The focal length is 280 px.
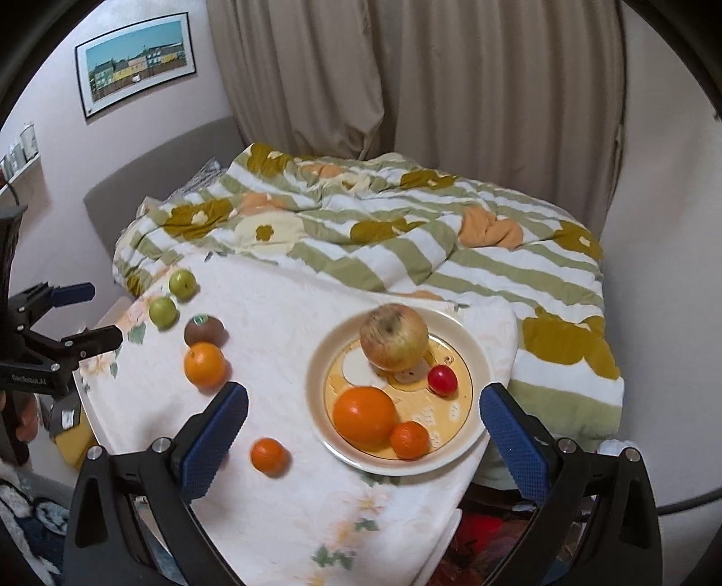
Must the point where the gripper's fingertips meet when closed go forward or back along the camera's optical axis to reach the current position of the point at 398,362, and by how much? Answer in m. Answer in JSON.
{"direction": "forward", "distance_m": 0.137}

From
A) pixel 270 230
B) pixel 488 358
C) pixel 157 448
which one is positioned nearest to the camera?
pixel 157 448

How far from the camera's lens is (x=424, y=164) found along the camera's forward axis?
127.7 centimetres

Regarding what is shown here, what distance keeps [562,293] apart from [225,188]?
137.6 cm

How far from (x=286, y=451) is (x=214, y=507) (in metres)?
0.112

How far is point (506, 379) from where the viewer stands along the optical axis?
27.5 centimetres

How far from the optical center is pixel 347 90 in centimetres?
100.9

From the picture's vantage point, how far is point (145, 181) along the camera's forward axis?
100.4cm

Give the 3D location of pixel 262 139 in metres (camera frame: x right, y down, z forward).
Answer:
(-0.637, -1.076, 1.449)

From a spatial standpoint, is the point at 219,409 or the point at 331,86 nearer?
the point at 219,409

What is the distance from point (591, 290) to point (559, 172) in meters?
0.756

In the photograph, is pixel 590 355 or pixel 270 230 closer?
pixel 590 355

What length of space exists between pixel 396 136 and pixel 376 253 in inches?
36.39

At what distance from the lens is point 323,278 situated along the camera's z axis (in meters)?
0.629

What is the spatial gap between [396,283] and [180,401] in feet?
1.696

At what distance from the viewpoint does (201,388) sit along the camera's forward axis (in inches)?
12.22

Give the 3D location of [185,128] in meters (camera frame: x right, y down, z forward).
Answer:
(-1.050, -1.067, 1.130)

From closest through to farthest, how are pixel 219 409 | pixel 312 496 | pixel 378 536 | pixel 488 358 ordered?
1. pixel 219 409
2. pixel 378 536
3. pixel 312 496
4. pixel 488 358

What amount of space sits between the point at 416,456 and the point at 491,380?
10.6 cm

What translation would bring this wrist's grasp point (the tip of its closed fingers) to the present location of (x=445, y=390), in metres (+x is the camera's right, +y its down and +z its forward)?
(0.084, 0.048, 0.136)

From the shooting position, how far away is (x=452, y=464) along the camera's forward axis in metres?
0.223

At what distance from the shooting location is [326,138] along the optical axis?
1.265 meters

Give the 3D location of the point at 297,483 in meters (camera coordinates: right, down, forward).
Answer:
(-0.064, 0.175, 0.230)

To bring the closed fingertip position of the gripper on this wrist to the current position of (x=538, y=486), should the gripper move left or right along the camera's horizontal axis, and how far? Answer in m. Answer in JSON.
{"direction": "right", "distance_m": 0.051}

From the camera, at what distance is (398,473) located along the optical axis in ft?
0.664

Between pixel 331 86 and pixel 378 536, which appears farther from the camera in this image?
pixel 331 86

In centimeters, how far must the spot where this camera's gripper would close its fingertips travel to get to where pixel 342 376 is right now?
18.4
